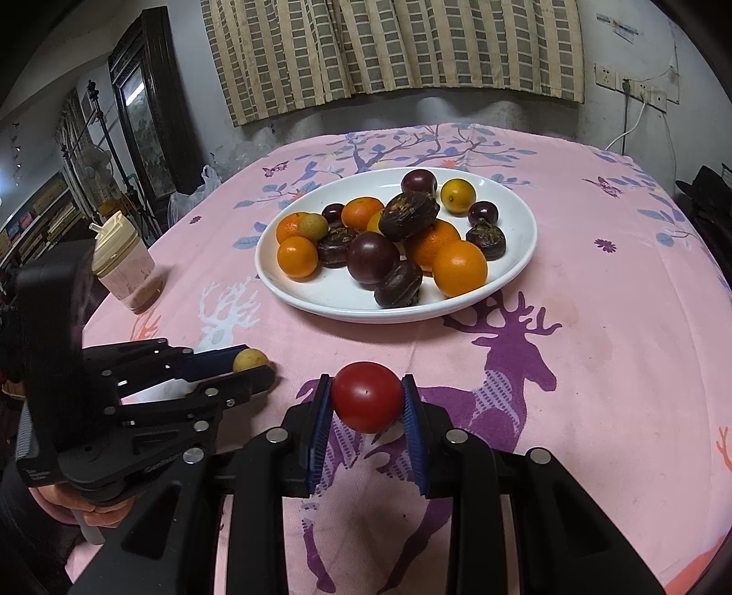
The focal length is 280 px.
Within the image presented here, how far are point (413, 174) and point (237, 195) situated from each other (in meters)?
0.346

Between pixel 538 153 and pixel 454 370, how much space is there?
18.47 inches

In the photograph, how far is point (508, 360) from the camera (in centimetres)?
16.0

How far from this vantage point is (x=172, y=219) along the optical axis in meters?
1.001

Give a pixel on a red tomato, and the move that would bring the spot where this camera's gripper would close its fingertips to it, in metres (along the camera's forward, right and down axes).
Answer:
[367,396], offset (-0.024, -0.001, -0.004)

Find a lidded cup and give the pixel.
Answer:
[123,265]

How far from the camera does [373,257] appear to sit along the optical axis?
7.80 inches

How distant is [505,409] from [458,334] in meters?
0.060

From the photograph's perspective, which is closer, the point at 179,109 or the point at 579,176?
the point at 579,176

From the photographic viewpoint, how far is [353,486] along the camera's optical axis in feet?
0.431

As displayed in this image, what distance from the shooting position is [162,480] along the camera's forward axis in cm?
5.0

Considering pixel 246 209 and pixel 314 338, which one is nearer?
pixel 314 338

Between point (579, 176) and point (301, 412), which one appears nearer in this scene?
point (301, 412)

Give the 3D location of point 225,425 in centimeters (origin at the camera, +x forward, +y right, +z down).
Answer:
(16.8, -9.9, 7.9)

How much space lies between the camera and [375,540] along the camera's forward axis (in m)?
0.109

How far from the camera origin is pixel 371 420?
0.343ft

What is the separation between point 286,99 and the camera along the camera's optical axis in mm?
896

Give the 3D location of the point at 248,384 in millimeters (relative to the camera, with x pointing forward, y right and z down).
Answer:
(153, -71, 43)

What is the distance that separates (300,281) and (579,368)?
0.226 meters
